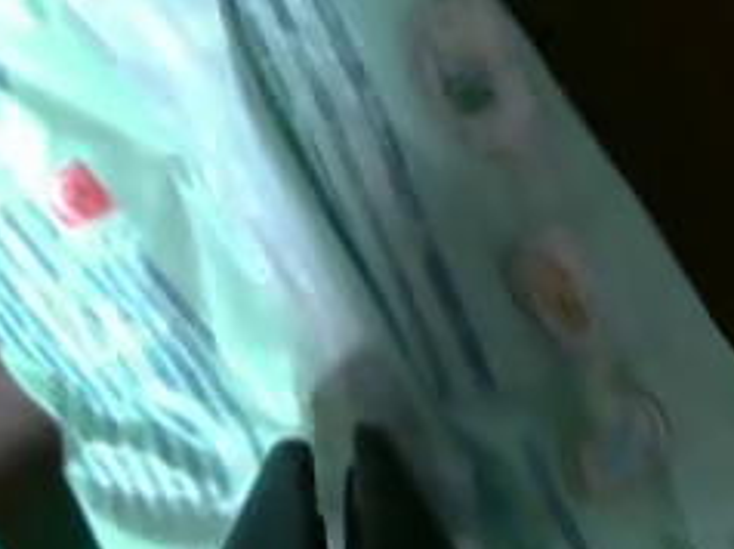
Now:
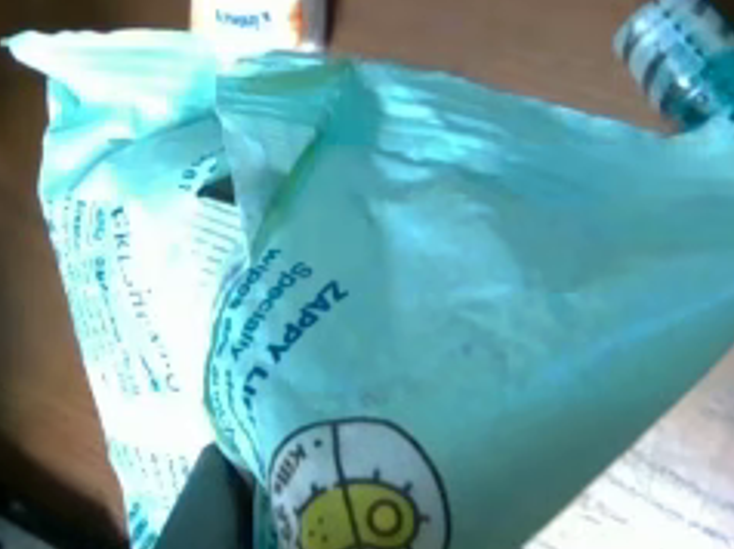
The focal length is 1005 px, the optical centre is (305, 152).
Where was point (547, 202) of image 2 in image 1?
moved
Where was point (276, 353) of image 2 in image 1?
moved
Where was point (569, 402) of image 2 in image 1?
moved
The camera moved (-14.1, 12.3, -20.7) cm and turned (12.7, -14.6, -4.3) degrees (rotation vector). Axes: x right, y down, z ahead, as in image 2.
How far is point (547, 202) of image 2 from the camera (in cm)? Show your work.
Match in image 1: it moved, so can't triangulate
Depth by eye ~ 8.4 cm
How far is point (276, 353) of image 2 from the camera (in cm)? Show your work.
Match in image 1: it moved, so can't triangulate
Depth by eye ~ 7.7 cm
